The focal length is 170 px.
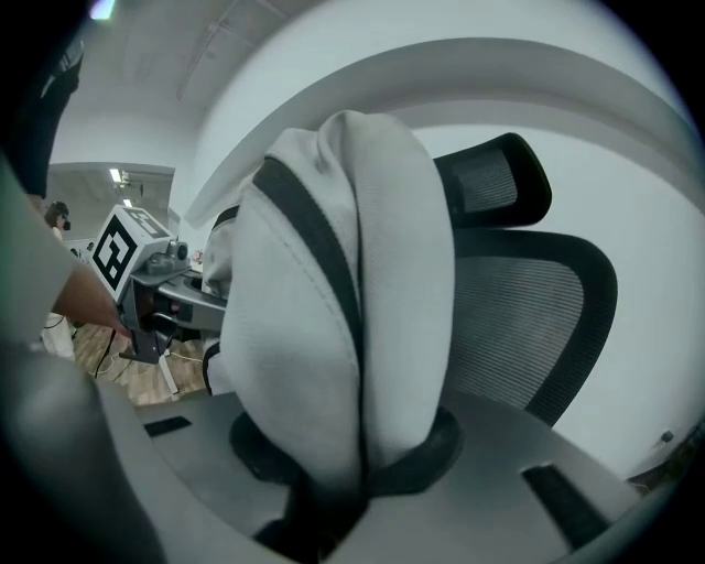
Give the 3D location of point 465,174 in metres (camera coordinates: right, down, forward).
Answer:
(0.199, -0.190, 0.231)

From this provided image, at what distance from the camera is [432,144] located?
31.4 cm

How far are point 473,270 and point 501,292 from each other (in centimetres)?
5.5

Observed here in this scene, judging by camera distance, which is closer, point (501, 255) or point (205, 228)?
point (501, 255)

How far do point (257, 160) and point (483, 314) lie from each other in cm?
105.0

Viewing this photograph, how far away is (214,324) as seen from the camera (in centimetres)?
12.8

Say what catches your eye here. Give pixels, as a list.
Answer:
- bag [329,308]

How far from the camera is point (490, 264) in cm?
20.2

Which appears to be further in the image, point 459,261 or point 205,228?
point 205,228

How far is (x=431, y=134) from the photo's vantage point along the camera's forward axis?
0.310 meters

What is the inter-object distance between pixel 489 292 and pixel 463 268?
0.186 feet

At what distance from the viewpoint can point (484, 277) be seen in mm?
210

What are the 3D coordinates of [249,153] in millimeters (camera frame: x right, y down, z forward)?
(-486, -606, 593)

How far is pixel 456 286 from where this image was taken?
0.246 m

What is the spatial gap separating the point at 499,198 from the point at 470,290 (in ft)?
0.476

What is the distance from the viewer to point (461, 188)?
24.0 centimetres

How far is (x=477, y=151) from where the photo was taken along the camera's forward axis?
20.3 centimetres
